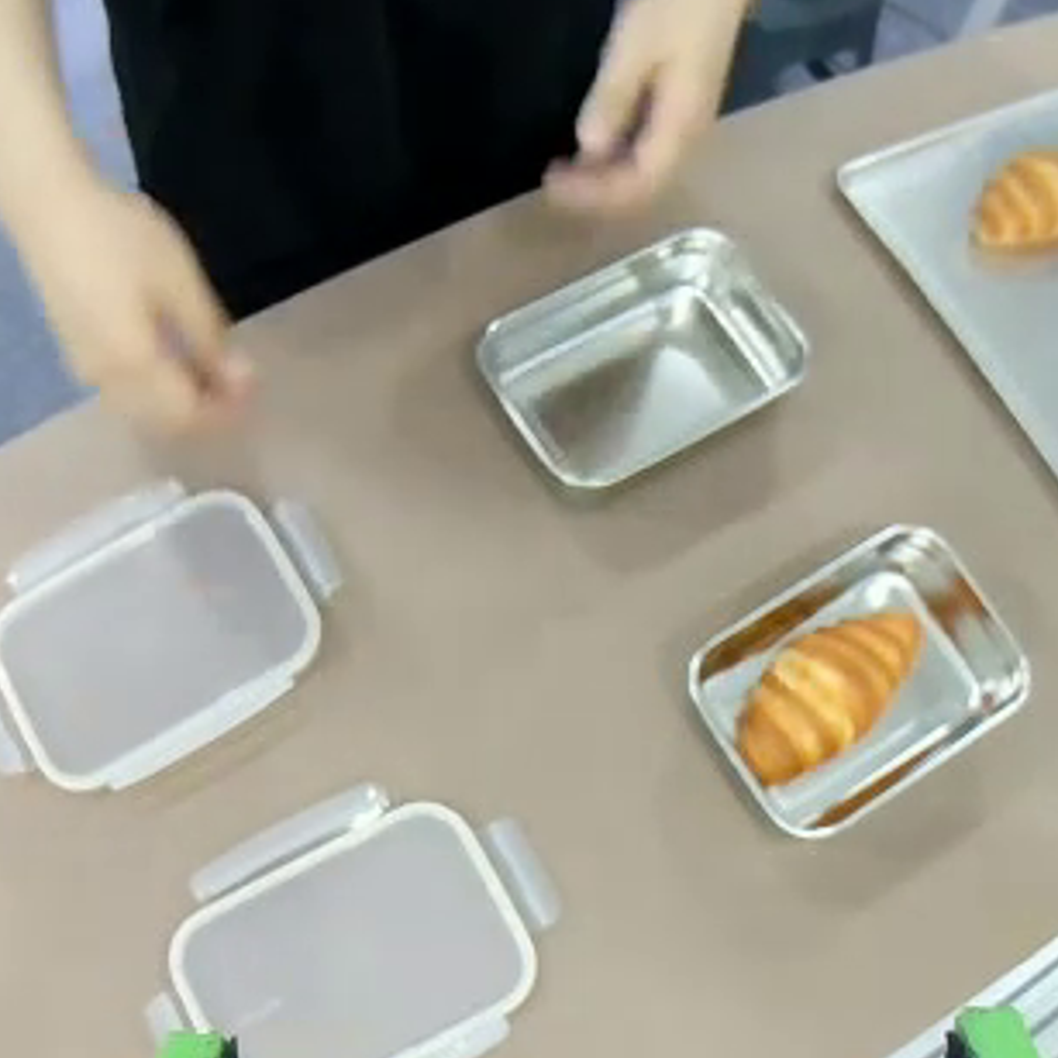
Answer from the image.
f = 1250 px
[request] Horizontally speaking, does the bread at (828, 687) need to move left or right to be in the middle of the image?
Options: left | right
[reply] left
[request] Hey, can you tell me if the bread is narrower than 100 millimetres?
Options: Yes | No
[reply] Yes
